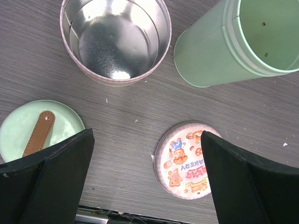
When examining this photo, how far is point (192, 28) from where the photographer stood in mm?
247

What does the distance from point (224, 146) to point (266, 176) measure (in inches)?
1.60

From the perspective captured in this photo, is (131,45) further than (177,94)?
No

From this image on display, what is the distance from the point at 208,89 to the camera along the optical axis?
1.075 feet

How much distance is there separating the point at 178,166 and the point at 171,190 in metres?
0.04

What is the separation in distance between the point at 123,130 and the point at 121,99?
0.05m

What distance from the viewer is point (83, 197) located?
28.7 cm

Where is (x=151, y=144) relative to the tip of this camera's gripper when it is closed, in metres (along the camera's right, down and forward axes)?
(0.006, 0.035, 0.159)

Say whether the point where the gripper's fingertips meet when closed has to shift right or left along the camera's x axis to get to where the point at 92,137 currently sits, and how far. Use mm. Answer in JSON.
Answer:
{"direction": "left", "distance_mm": 43}

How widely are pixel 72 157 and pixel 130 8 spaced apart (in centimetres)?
25.1

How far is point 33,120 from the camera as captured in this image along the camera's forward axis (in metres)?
0.24

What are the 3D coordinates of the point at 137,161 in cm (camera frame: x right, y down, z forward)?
(-1.9, 7.9, 30.4)

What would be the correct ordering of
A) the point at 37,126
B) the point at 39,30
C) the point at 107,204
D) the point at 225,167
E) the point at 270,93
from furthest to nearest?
the point at 270,93 > the point at 107,204 > the point at 39,30 > the point at 37,126 > the point at 225,167

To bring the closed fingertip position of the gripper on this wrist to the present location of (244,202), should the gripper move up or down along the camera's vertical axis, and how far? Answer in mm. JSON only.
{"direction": "down", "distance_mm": 23}

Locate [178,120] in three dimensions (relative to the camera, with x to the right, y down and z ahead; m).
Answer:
(0.049, 0.013, 0.317)

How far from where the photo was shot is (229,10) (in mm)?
168

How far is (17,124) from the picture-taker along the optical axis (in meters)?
0.24

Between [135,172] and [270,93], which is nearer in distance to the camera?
[135,172]

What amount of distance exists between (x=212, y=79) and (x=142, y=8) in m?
0.15

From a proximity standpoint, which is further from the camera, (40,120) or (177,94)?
(177,94)

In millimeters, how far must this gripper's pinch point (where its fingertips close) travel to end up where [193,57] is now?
147

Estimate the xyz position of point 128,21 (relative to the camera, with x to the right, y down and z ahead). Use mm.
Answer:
(-32, -142, 288)

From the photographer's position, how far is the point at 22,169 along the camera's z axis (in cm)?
6.7

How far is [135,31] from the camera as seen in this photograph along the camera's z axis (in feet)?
0.95

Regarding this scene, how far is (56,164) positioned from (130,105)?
0.689 ft

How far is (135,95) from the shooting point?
29.7 cm

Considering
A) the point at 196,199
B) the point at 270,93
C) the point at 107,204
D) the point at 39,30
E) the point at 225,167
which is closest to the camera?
the point at 225,167
